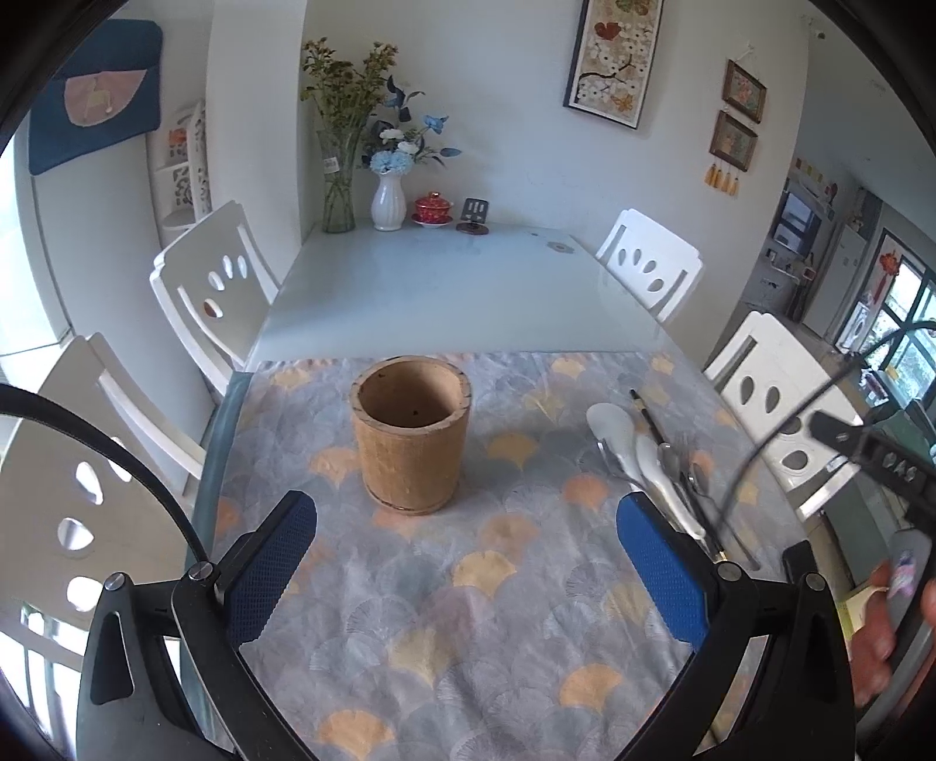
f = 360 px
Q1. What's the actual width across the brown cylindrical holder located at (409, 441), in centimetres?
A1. 9.0cm.

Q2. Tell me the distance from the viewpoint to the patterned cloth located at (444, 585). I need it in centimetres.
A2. 28.5cm.

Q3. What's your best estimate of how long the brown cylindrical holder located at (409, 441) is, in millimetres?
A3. 142mm.

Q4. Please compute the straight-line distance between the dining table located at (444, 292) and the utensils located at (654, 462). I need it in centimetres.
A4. 47.7cm.

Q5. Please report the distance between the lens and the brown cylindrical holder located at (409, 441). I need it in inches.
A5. 10.1in.

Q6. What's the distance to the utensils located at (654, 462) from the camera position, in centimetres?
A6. 40.9cm.

